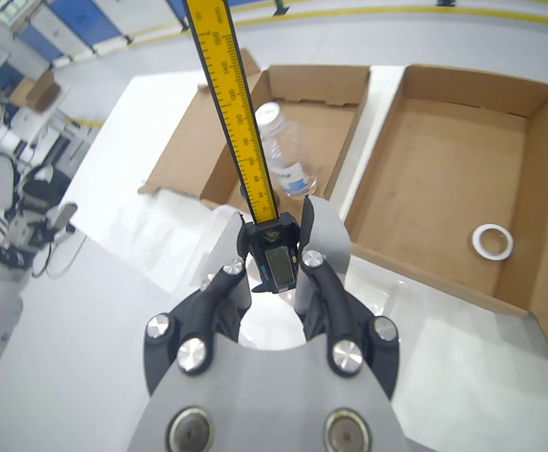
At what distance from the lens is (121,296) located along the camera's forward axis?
1.425 metres

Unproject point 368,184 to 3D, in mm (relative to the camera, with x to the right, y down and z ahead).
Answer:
(157, -55, 334)

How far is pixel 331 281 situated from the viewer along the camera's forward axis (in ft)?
0.257

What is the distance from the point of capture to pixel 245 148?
10.7cm

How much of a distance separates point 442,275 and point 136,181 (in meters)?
0.713

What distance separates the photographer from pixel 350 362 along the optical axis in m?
0.055

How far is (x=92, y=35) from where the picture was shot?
11.039 ft

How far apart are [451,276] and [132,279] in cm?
174.7

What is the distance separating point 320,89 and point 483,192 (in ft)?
1.069

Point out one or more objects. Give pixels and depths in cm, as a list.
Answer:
- digital caliper [233,115]: 9.7 cm
- white tape roll [492,242]: 26.3 cm

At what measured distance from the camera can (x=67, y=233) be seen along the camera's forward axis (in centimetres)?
193.0

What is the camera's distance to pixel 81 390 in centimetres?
128.8

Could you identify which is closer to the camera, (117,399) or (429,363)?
(429,363)

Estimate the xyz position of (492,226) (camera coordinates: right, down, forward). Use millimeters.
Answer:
(293, 11, 256)

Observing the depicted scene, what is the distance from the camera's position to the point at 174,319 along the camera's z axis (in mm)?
72

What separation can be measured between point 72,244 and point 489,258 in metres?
2.721

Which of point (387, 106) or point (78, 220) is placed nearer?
point (387, 106)

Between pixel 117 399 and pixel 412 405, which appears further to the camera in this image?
pixel 117 399
